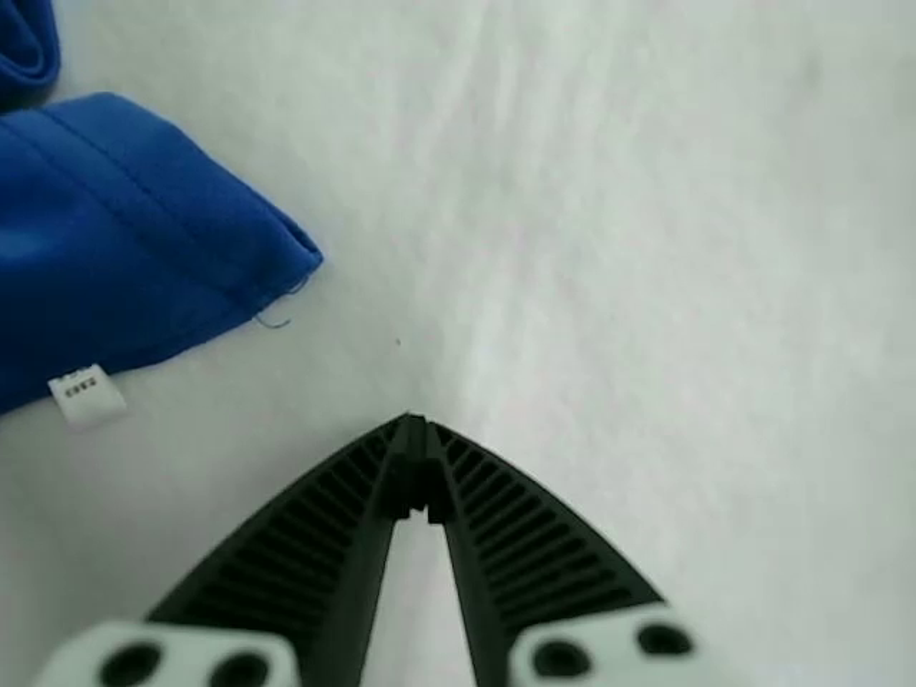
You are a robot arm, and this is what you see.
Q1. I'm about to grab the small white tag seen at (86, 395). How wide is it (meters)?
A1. 0.014 m

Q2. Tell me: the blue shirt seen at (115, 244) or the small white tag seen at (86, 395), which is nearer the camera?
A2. the blue shirt

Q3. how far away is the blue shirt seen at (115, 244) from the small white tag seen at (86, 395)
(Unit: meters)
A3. 0.048 m

